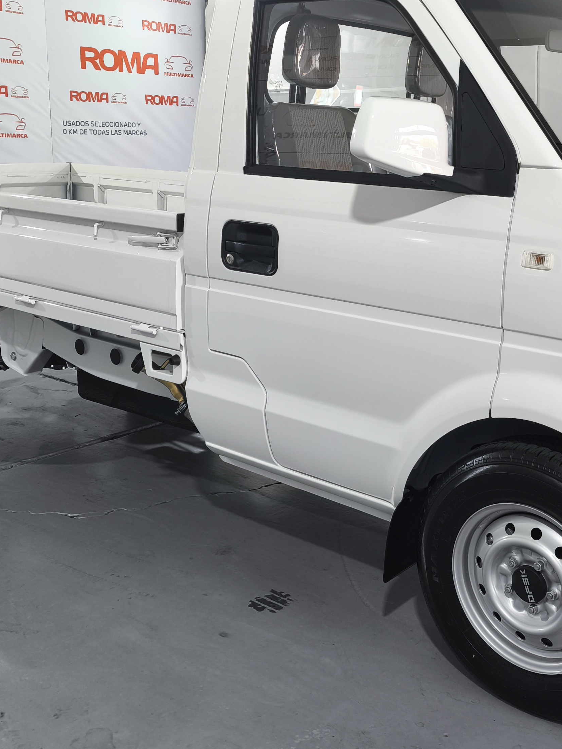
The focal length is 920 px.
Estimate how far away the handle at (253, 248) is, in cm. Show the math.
Opposite edges: (221, 248), (278, 248)
Real size: about 15.0 cm
Size in the image = 278 - 221 = 57 px
Distance = focal length * real size / size in the image = 920 * 15.0 / 57 = 242.1 cm
